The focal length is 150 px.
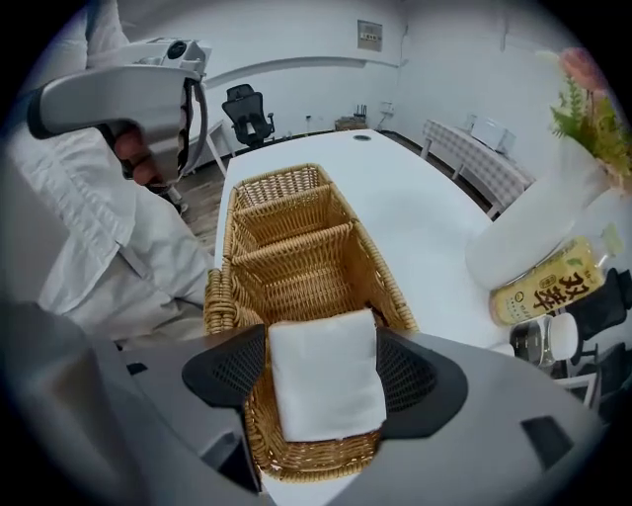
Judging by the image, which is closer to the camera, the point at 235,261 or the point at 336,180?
the point at 235,261

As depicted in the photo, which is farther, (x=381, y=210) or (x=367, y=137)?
(x=367, y=137)

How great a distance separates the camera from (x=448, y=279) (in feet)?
0.591

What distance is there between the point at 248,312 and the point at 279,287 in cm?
6.5

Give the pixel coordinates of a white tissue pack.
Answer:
(325,380)

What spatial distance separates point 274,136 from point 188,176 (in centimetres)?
177.1

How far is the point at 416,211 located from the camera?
251 mm

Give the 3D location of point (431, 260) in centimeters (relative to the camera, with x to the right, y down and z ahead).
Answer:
(18.0, 1.1, 19.9)

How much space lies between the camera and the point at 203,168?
212.5cm

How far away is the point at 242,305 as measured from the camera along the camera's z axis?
123mm

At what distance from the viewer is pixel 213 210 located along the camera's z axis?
1.448m

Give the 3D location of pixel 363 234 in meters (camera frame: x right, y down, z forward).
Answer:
(0.041, -0.016, 0.124)

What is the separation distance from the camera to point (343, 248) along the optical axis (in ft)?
0.519

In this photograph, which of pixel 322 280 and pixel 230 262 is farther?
pixel 322 280

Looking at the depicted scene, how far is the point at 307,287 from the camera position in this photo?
18.8 centimetres

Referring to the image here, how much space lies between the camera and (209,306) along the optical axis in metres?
0.097

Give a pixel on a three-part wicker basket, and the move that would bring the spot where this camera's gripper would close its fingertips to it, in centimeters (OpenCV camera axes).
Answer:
(287, 213), offset (-2.7, -10.2, 7.1)

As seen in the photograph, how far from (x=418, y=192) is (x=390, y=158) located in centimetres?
16.1

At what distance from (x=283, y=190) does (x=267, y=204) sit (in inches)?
2.58
